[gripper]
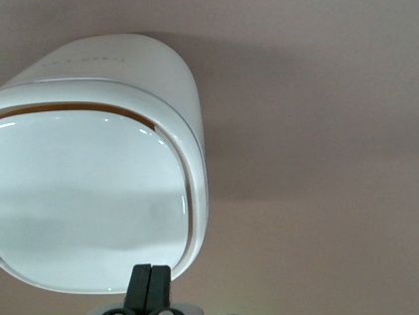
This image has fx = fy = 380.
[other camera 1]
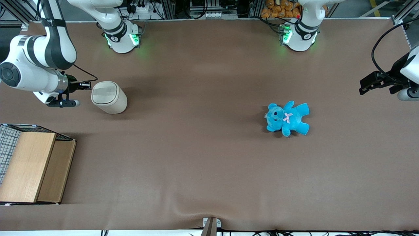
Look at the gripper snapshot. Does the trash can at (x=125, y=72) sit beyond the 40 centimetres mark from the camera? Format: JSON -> {"result": false}
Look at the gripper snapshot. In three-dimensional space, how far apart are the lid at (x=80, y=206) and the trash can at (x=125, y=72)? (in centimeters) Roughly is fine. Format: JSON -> {"result_cm": 8}
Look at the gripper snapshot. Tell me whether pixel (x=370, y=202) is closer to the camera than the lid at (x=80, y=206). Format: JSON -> {"result": false}
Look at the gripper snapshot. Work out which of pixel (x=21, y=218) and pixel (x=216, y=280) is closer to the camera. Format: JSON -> {"result": "pixel (x=21, y=218)"}
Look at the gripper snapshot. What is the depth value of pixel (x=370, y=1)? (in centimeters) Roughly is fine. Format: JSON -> {"result_cm": 28}
